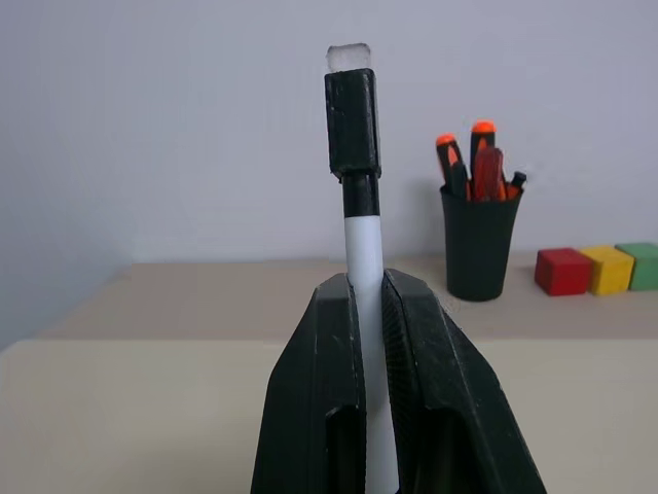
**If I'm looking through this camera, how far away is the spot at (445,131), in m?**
0.496m

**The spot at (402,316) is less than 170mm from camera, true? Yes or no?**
yes

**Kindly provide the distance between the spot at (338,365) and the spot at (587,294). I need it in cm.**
46.2cm

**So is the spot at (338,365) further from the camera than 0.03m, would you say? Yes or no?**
yes

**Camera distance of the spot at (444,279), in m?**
0.492m

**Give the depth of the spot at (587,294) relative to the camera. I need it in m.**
0.434m

